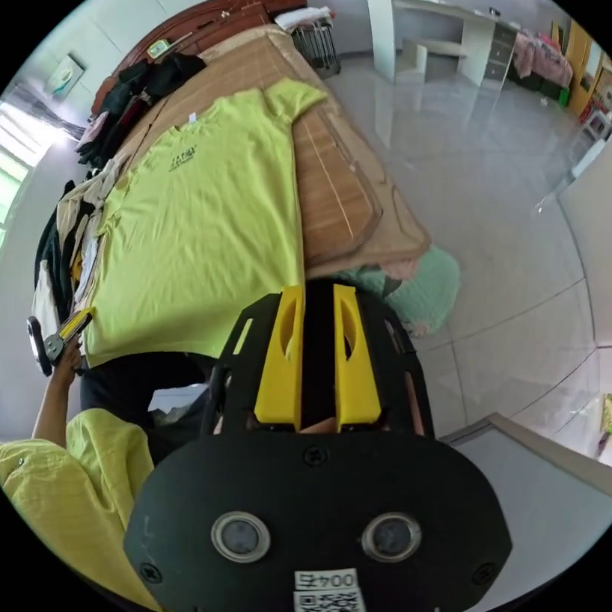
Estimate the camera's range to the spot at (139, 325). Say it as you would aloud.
thirty-five centimetres

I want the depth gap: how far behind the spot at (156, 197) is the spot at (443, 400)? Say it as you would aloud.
thirty-three centimetres

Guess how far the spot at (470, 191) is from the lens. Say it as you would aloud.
eighty centimetres

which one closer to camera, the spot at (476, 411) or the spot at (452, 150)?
the spot at (476, 411)

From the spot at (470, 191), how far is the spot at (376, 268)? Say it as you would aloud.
one hundred ten centimetres

